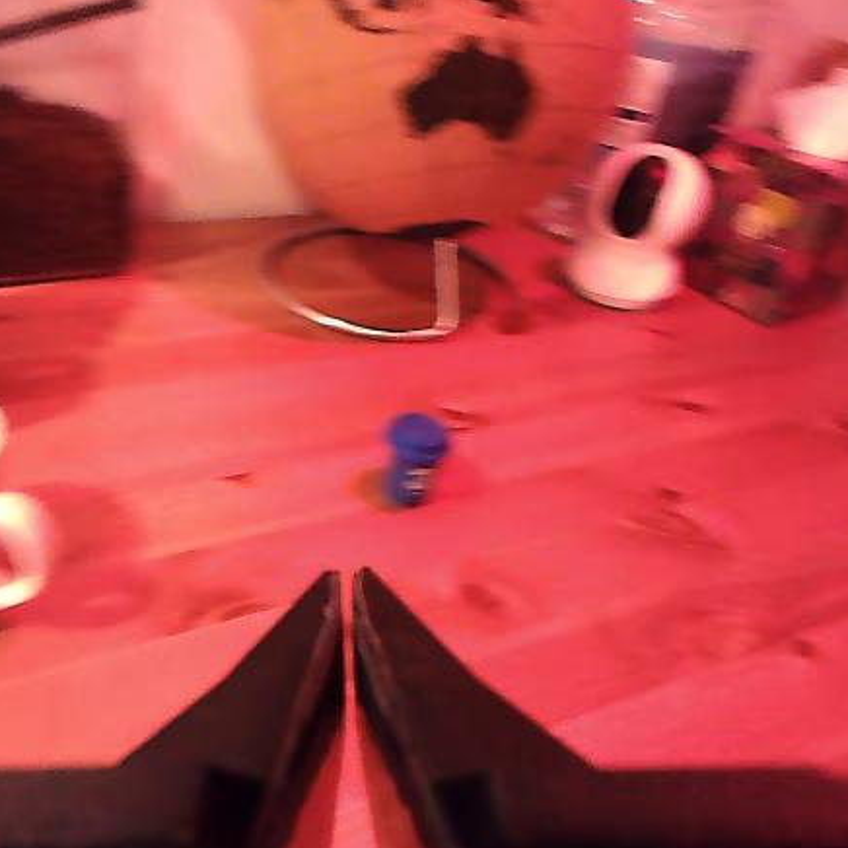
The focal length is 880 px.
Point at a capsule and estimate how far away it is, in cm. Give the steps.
Location: (417, 458)
Edges: (413, 505), (421, 412)
Size in the image = √((421 − 413)² + (505 − 412)²) = 93 px
Actual size ≈ 4.8 cm
Depth = focal length × actual size ÷ size in the image = 880 × 4.8 ÷ 93 = 45.4 cm
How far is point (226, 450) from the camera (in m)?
0.477
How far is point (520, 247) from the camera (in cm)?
74.8
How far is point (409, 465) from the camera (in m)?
0.434
